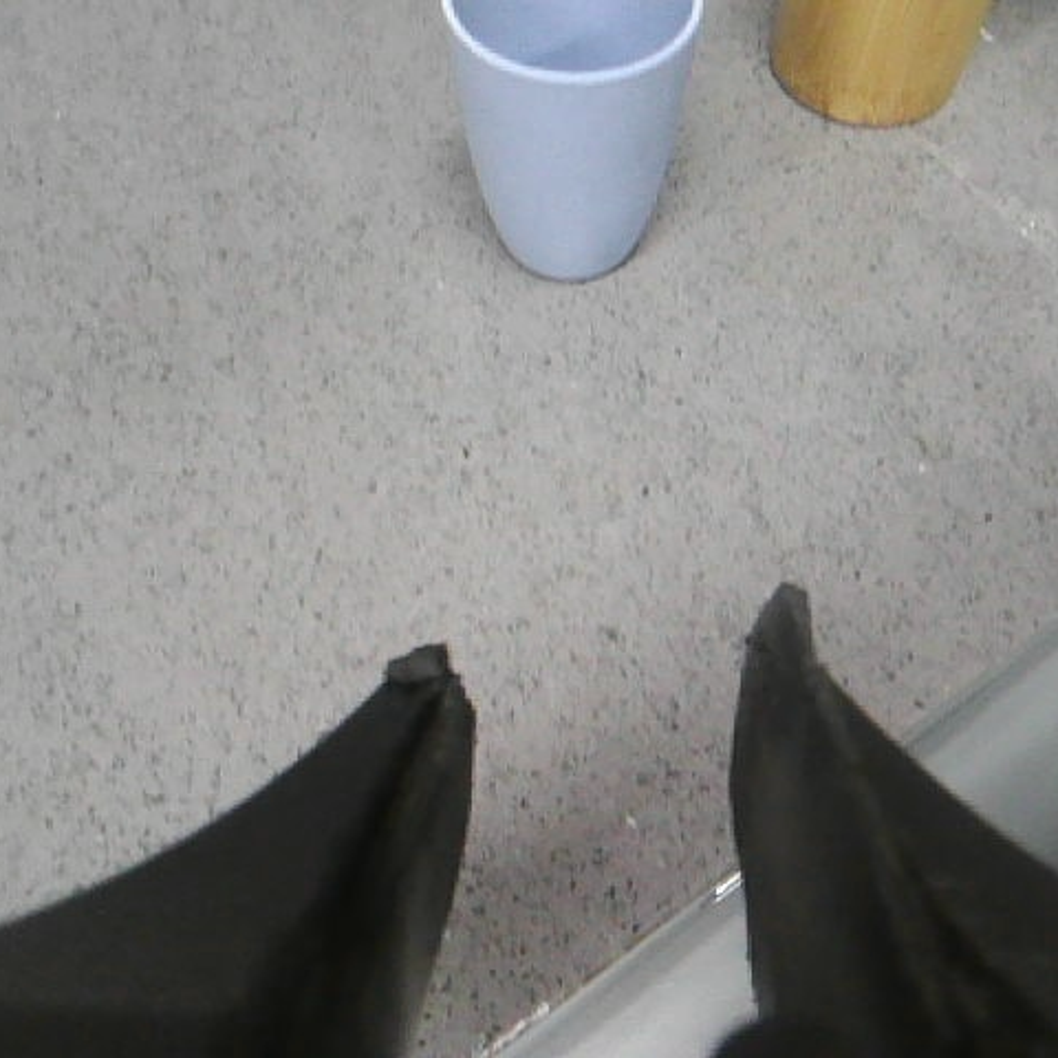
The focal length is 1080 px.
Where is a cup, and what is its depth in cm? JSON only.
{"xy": [569, 87], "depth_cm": 30.6}
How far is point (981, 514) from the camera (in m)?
0.36
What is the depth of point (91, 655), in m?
0.33
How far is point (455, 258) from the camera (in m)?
0.41
